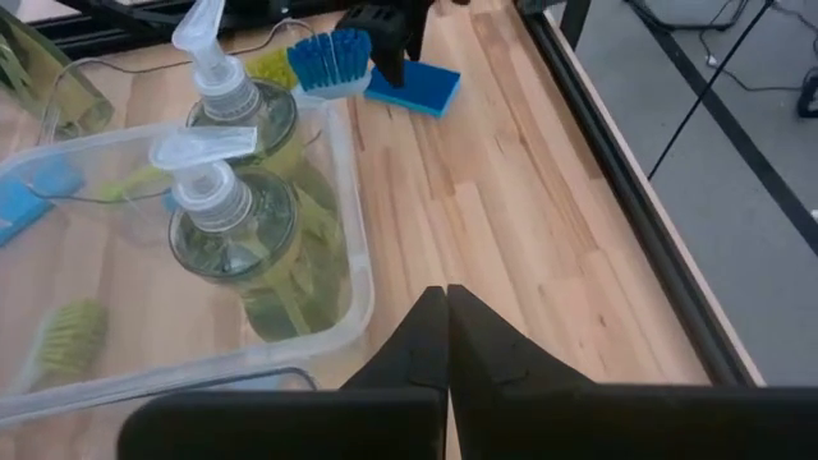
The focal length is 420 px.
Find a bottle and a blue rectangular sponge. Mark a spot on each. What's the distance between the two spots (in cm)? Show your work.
Bottle: pixel (243, 242), depth ≈ 18.9 cm
Blue rectangular sponge: pixel (55, 179), depth ≈ 30.8 cm
Difference across the image ≈ 19.4 cm
Depth difference = 30.8 - 18.9 = 11.9 cm
Total distance = √(difference across the image² + depth difference²) = √(19.4² + 11.9²) = 22.8 cm
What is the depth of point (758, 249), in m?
1.26
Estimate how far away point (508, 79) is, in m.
0.50
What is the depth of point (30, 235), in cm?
43.7
